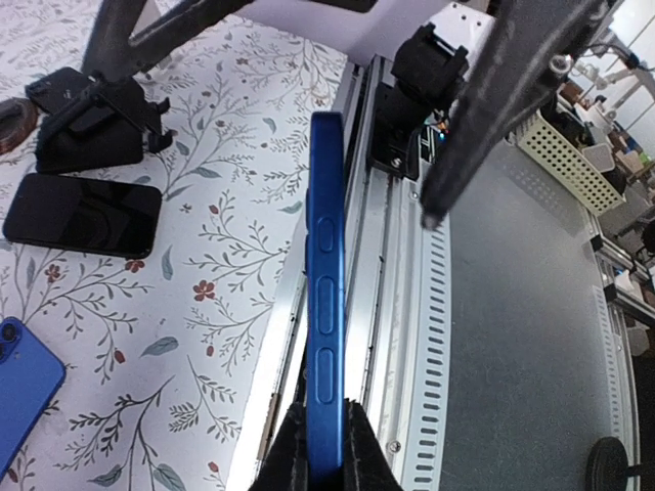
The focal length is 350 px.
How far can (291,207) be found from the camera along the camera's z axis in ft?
1.107

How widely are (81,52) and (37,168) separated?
0.729ft

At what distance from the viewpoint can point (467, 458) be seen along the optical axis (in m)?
0.260

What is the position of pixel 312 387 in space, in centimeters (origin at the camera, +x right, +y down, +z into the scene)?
(-0.2, 2.9, 6.5)

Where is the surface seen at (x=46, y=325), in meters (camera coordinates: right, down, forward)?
(-0.211, 0.065, 0.202)

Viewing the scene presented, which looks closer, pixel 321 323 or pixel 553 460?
pixel 321 323

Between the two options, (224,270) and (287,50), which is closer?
(224,270)

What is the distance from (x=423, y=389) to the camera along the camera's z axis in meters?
0.284

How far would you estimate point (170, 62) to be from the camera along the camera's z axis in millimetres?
378

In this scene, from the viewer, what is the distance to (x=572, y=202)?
23.33 inches

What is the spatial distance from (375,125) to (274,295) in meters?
0.276

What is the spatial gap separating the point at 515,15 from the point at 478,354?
0.344 m

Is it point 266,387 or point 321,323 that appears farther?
point 266,387

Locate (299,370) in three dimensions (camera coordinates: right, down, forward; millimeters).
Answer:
(-19, 101, 259)

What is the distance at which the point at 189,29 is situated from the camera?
0.099m

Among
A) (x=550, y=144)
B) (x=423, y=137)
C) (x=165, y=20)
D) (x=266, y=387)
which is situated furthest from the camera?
(x=550, y=144)

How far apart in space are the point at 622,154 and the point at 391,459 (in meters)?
5.085

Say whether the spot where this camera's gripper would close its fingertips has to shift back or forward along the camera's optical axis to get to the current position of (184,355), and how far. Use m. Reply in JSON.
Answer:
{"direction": "forward", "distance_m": 0.141}

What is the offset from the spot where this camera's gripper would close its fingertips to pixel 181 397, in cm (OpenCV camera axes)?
(-10.2, 6.0, 12.5)

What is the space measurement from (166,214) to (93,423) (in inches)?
7.27

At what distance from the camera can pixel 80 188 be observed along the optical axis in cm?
25.9

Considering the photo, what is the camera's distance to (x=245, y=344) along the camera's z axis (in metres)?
0.256

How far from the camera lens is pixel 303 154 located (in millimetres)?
380

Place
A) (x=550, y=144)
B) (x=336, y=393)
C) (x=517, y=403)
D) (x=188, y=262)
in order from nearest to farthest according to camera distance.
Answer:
1. (x=336, y=393)
2. (x=188, y=262)
3. (x=517, y=403)
4. (x=550, y=144)

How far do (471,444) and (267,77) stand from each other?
1.624ft

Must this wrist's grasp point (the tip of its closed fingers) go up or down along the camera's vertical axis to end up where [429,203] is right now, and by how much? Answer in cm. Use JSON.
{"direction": "up", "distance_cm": 5.8}

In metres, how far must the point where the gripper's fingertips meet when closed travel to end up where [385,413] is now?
0.197
